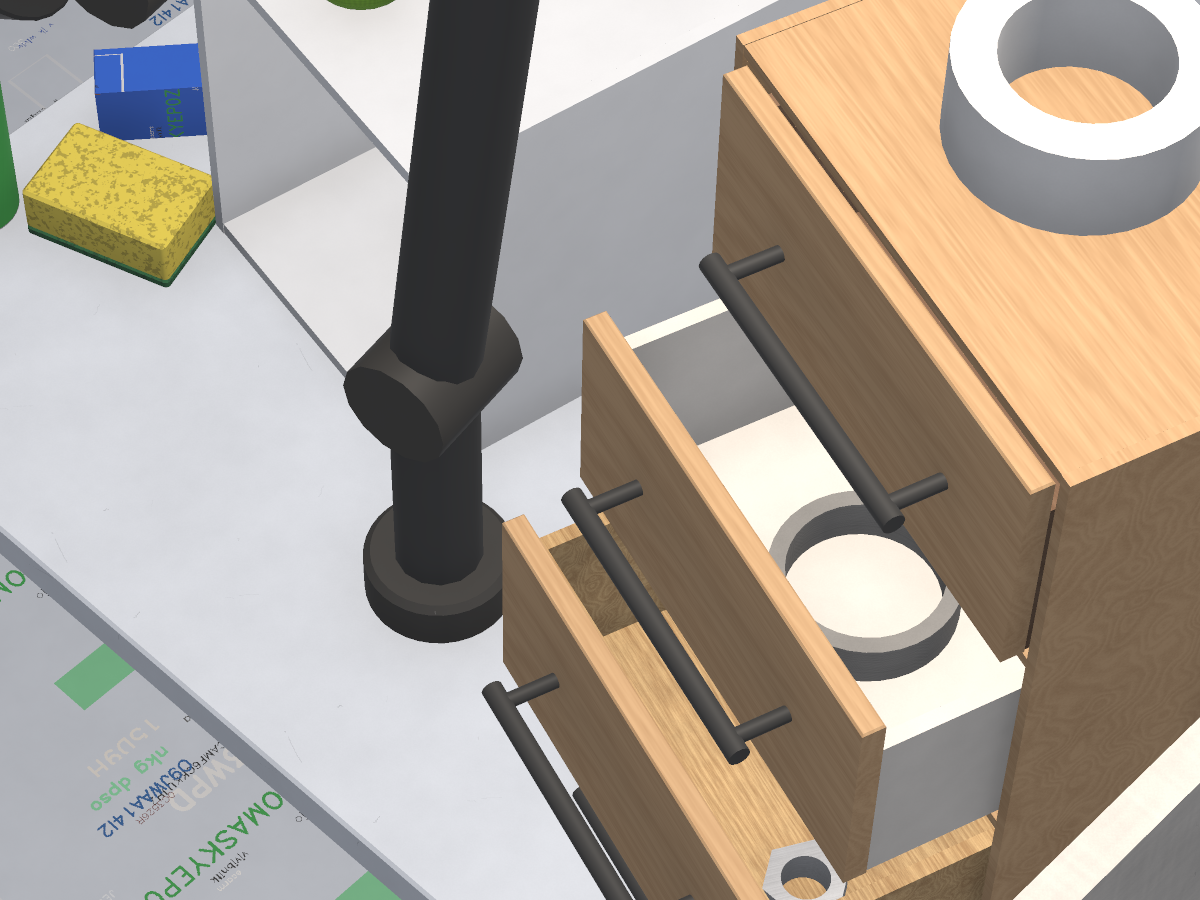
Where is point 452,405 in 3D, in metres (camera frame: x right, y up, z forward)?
(-0.075, 0.023, 1.941)

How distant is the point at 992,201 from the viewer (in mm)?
1593

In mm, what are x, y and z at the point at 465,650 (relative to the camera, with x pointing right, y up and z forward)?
(-74, -111, 2102)

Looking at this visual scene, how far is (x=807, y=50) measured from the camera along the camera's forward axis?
164.9cm

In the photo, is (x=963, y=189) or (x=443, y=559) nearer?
(x=963, y=189)

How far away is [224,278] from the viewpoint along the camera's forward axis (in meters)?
2.259

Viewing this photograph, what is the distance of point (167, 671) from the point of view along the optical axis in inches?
82.36

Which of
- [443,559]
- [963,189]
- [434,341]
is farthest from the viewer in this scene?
[443,559]

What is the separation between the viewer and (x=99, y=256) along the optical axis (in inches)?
89.01

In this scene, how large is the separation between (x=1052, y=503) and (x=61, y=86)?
6.054 ft

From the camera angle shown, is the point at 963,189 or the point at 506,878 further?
the point at 506,878

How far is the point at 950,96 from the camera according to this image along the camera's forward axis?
1.589 metres

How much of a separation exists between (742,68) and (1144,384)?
0.239 meters

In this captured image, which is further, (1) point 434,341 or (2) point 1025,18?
(1) point 434,341

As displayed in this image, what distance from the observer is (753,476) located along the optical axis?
1836mm

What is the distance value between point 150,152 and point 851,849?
0.783 m

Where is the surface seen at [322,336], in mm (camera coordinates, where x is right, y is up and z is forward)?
(-162, 66, 2223)

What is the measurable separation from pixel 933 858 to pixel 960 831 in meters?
0.125

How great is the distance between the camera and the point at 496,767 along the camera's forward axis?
205.7 centimetres

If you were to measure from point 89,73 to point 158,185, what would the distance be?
1.028 m

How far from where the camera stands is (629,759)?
178.4 centimetres

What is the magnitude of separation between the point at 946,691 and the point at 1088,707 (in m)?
0.110

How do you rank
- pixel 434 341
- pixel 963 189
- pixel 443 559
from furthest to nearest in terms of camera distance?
pixel 443 559, pixel 434 341, pixel 963 189
